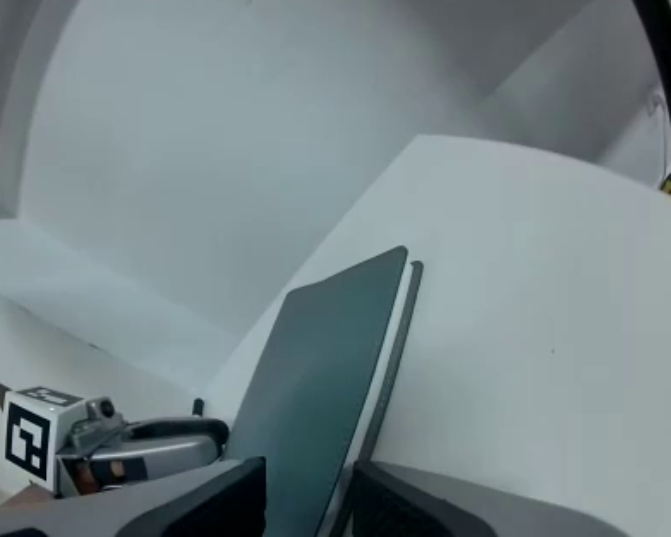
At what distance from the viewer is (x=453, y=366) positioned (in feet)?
0.317

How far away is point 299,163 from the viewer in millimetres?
440

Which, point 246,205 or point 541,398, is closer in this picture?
point 541,398

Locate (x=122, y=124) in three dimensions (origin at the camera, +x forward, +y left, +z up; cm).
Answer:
(34.8, 34.3, 26.5)

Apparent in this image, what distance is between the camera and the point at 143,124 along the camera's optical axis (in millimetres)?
358

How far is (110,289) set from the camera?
1.355 ft

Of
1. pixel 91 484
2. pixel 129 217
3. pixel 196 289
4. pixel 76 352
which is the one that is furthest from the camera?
pixel 196 289

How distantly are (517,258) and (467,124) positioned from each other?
45.8cm

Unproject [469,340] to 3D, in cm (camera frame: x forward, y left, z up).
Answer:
(9.8, -5.5, -2.7)

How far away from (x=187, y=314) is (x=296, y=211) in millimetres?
320

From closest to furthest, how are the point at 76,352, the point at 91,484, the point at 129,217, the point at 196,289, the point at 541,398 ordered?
1. the point at 541,398
2. the point at 91,484
3. the point at 76,352
4. the point at 129,217
5. the point at 196,289

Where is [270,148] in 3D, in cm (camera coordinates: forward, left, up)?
(42.1, 10.3, 20.2)

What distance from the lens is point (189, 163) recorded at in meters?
0.405

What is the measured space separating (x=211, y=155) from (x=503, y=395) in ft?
1.588

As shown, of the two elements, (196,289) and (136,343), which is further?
(196,289)

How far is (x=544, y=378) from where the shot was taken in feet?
0.225

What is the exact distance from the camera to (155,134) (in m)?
0.370

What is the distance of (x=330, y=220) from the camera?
49.3 cm

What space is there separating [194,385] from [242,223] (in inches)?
12.24

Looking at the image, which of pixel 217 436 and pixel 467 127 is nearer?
pixel 217 436

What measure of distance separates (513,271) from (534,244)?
15 mm

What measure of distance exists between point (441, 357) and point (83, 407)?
0.280 meters

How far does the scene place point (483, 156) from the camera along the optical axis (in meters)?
0.158
